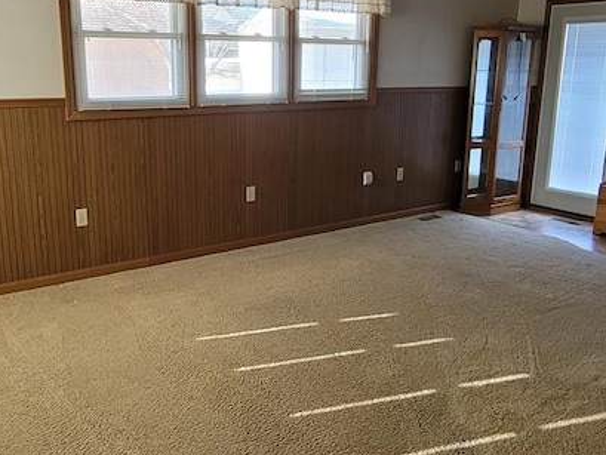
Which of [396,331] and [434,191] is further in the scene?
[434,191]

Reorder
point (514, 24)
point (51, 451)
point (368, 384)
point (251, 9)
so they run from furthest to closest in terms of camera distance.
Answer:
1. point (514, 24)
2. point (251, 9)
3. point (368, 384)
4. point (51, 451)

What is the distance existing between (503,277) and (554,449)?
1810 millimetres

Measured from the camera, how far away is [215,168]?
4141 mm

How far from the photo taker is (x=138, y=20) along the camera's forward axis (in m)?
3.56

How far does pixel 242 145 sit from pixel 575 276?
246 centimetres

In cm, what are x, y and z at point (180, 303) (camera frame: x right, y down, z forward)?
(-72, 44, 338)

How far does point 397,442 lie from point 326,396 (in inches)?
15.1

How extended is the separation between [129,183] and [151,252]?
0.53m

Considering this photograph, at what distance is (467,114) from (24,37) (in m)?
3.96

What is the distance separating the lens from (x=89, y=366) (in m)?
2.66

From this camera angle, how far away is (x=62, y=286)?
3603mm

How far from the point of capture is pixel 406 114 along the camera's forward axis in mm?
5178

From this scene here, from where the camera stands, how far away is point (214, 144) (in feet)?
13.4

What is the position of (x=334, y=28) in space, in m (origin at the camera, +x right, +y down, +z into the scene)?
(0.24, -1.58, 4.53)

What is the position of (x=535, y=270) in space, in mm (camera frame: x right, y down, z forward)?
(1588, 288, 4053)

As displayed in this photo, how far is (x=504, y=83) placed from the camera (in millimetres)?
5434

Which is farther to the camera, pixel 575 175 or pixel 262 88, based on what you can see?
pixel 575 175

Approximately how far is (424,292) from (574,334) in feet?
2.78

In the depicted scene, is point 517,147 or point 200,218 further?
point 517,147

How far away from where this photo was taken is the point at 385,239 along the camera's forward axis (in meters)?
4.72

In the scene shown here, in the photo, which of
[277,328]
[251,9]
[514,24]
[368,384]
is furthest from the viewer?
[514,24]

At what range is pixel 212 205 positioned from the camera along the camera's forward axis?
13.8ft
